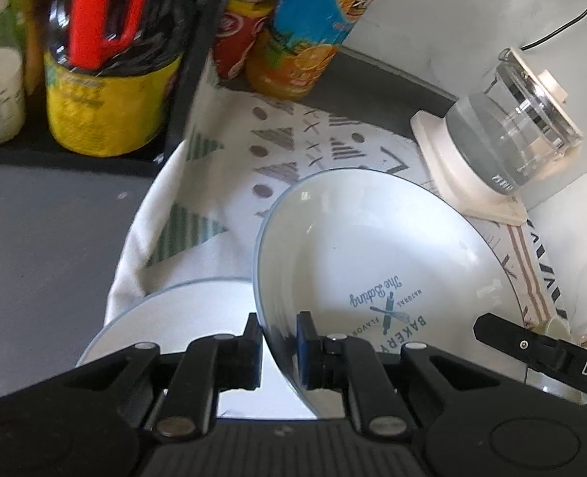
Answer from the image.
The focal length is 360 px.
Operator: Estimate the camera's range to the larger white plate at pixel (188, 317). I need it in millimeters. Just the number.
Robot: 217
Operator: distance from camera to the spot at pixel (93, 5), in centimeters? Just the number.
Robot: 13.7
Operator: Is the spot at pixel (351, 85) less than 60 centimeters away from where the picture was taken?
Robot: yes
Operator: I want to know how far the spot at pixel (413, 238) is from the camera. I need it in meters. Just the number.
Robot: 0.218
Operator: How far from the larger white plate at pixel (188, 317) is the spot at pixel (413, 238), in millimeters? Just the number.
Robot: 149
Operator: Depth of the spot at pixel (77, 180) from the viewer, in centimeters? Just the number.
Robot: 24.5
